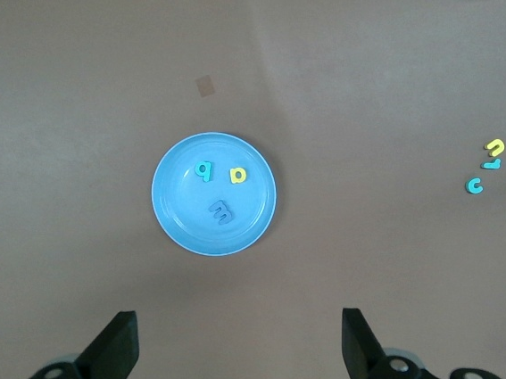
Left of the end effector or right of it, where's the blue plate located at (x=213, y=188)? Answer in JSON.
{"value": "left"}

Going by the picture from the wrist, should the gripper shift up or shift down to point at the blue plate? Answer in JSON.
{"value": "up"}

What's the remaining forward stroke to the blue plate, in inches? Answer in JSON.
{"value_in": 15.9}

